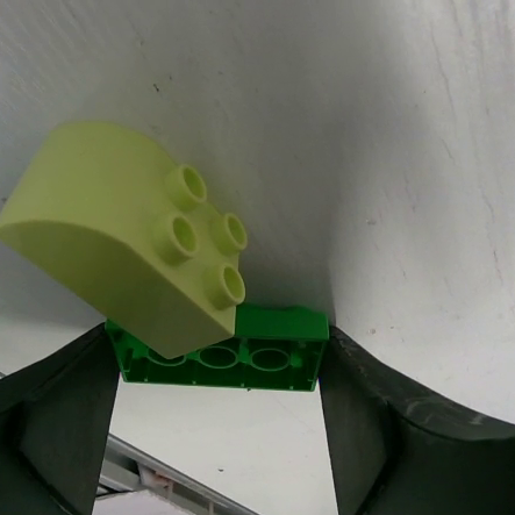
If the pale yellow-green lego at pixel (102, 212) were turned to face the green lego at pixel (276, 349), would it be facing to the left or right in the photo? right
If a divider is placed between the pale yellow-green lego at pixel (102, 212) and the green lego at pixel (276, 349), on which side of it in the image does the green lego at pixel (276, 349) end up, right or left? right
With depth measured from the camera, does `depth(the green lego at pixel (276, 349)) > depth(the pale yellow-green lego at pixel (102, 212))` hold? yes
